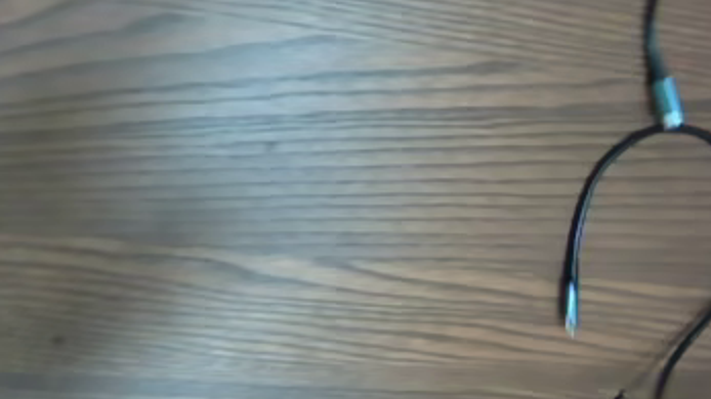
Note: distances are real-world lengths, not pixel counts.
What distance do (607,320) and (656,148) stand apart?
107 mm

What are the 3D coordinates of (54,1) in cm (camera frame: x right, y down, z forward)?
(-14.7, -9.7, 31.2)

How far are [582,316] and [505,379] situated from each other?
0.201 feet

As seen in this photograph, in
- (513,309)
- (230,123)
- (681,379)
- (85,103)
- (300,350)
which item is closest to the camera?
(85,103)

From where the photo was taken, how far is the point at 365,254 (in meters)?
0.373

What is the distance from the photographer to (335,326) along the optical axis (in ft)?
1.219

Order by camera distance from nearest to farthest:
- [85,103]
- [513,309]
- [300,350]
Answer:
1. [85,103]
2. [300,350]
3. [513,309]

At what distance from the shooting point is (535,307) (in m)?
0.407

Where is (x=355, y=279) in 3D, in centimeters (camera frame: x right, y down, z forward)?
(-0.1, 4.4, 37.2)

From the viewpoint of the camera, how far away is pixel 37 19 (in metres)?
0.310

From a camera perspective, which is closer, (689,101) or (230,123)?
(230,123)

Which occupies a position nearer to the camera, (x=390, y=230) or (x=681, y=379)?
(x=390, y=230)

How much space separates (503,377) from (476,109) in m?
0.159

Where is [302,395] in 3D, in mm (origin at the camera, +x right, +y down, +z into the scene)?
(-31, 110, 370)

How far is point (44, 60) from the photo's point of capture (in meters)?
0.313

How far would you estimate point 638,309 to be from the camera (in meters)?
0.429

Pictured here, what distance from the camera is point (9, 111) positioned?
0.310 m

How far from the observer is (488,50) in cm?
38.2

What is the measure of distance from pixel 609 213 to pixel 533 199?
2.00 inches

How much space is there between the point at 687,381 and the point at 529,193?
16.9 centimetres

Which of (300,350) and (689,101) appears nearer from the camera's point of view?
(300,350)

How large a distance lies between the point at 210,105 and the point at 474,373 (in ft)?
0.714

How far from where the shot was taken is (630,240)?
1.384ft
